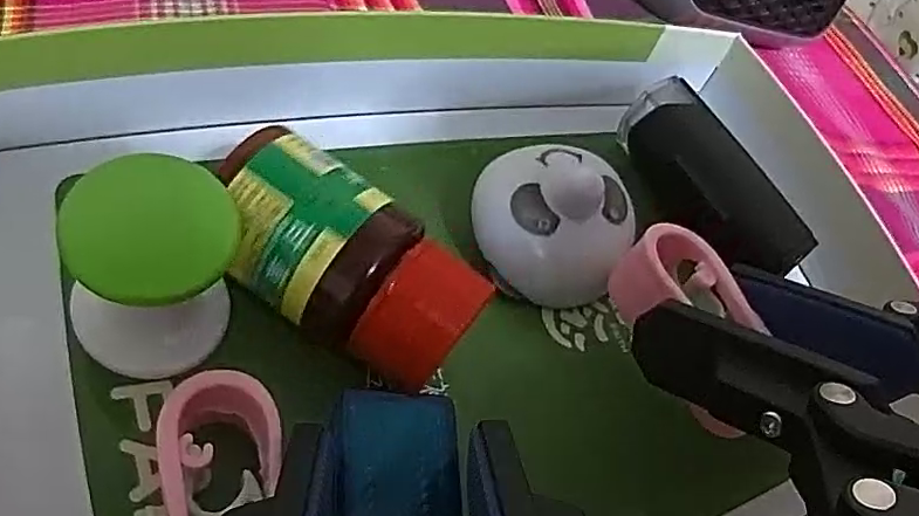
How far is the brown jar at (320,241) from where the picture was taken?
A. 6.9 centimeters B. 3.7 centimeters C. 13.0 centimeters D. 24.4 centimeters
C
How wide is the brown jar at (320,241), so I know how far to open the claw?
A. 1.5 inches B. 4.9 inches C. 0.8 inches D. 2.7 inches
A
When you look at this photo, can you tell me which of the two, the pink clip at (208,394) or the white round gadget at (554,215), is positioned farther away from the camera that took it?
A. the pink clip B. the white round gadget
B
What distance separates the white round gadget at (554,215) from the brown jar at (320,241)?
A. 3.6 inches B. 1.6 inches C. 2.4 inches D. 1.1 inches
C
